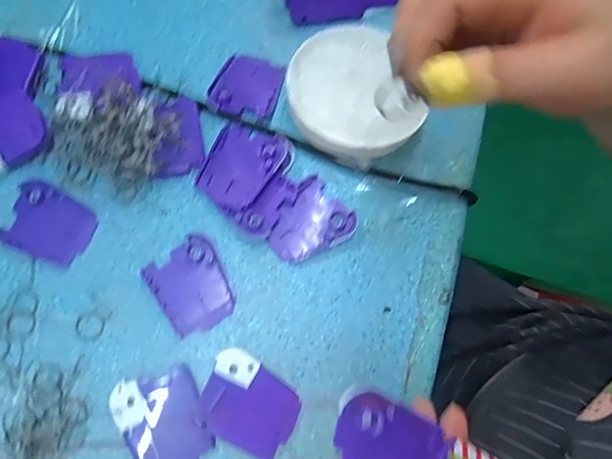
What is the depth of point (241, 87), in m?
0.36
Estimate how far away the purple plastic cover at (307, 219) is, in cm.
33.0
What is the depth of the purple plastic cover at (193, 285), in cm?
31.6
